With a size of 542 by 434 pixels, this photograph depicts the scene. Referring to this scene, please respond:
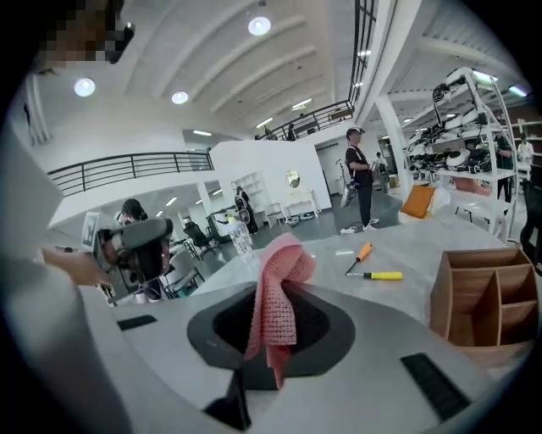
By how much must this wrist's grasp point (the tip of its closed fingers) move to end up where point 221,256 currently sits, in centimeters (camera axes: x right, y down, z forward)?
(-139.3, 97.4, 303.4)

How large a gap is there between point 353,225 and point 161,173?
547.9 centimetres

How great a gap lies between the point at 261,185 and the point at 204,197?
89.69 inches

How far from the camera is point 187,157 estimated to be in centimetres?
415.8

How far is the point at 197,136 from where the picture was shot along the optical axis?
564.0 cm

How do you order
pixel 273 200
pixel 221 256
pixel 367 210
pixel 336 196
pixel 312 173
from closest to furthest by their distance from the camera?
pixel 367 210 < pixel 221 256 < pixel 312 173 < pixel 273 200 < pixel 336 196

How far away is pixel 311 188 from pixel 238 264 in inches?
141.90

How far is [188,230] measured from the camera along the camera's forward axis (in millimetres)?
3306

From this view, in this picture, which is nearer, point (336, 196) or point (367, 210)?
point (367, 210)

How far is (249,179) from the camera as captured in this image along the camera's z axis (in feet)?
14.429

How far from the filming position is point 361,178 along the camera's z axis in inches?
66.48

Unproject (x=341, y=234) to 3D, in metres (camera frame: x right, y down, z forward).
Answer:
(1.189, 0.301, 2.102)

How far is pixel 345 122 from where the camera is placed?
12.536 ft

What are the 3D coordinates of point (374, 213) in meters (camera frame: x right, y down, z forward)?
(2.193, -0.094, 2.379)

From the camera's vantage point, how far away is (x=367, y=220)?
184.3 centimetres

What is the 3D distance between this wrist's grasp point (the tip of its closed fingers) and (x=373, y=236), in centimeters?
55.4

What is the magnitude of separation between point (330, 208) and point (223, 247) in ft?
11.872

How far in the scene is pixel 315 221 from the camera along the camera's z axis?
10.709ft

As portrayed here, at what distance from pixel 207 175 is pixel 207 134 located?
2.734 m

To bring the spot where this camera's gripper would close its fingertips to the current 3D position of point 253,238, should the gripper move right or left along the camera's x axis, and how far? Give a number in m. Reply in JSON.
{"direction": "left", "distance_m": 0.619}

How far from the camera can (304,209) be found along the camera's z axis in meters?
3.988

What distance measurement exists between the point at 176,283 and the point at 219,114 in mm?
7675

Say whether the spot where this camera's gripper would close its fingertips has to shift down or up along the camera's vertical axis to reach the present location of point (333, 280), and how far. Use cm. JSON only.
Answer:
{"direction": "down", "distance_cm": 13.5}

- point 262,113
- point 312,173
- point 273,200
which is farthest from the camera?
point 262,113

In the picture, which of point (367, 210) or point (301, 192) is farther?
point (301, 192)

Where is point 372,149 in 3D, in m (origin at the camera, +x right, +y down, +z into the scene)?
(4.162, -2.897, 4.282)

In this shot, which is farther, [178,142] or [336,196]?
[336,196]
